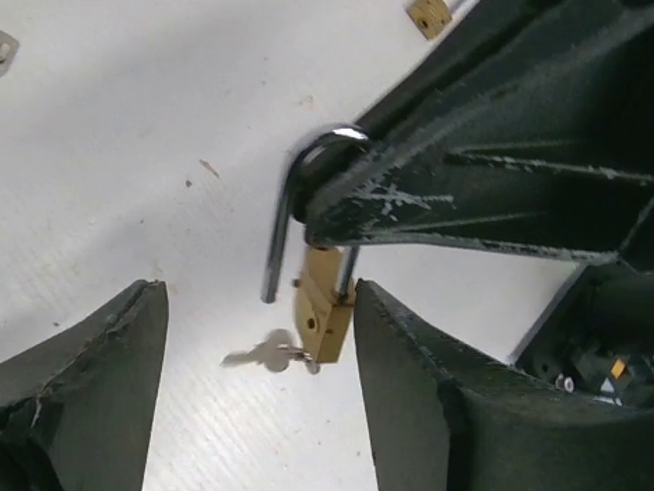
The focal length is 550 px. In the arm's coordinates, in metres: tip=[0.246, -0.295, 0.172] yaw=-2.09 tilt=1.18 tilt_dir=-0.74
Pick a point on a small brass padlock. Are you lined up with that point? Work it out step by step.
Small brass padlock: pixel (326, 305)
Spot straight below the gripper: (123, 326)
Error right in the image: about 0.023 m
Error up in the image: about -0.002 m
Image right, in the arm's axes = (cos(yaw), sin(yaw)) = (cos(-2.09), sin(-2.09)) = (-0.496, -0.868)
Image up, in the arm's axes = (-sin(yaw), cos(yaw)) = (0.868, -0.496)
Move = error right * image right + error up * image up = 0.023 * (-0.496, -0.868) + (-0.002) * (0.868, -0.496) = (-0.013, -0.019) m
New position = tip + move = (0.246, -0.295) + (-0.013, -0.019) = (0.233, -0.314) m
Length of the move = sqrt((-0.013)^2 + (-0.019)^2) = 0.023 m
Lined up (within 0.02 m)? 0.023 >= 0.02, so no
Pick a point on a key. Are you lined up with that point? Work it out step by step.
Key: pixel (267, 356)
Spot straight below the gripper: (123, 326)
Error right in the image: about 0.084 m
Error up in the image: about -0.013 m
Image right, in the arm's axes = (cos(yaw), sin(yaw)) = (cos(-2.09), sin(-2.09)) = (-0.496, -0.868)
Image up, in the arm's axes = (-sin(yaw), cos(yaw)) = (0.868, -0.496)
Move = error right * image right + error up * image up = 0.084 * (-0.496, -0.868) + (-0.013) * (0.868, -0.496) = (-0.053, -0.066) m
New position = tip + move = (0.246, -0.295) + (-0.053, -0.066) = (0.193, -0.361) m
Length of the move = sqrt((-0.053)^2 + (-0.066)^2) = 0.085 m
Lined up (within 0.02 m)? 0.085 >= 0.02, so no
